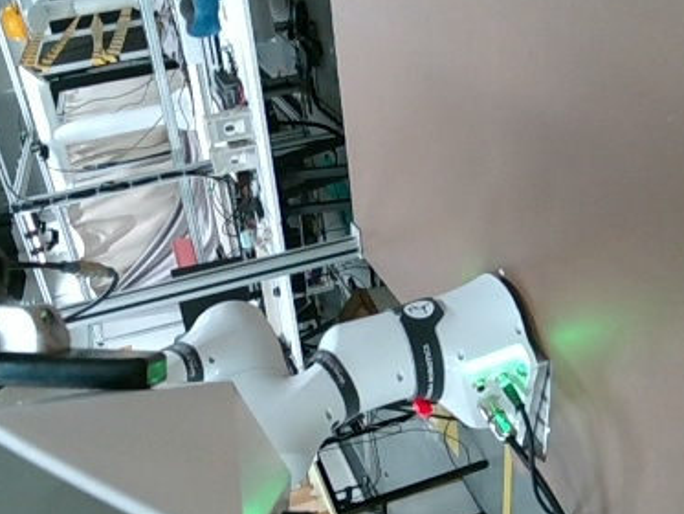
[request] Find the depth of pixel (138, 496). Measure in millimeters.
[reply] 125 millimeters.
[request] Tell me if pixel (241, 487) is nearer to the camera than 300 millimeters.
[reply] Yes.
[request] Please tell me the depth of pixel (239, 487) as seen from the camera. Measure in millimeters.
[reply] 137 millimeters.
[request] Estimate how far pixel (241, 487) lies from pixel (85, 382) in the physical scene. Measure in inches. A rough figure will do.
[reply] 4 inches.
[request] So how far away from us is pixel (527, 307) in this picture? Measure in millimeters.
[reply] 865 millimeters.
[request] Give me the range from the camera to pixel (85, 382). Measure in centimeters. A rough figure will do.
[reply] 21 centimeters.
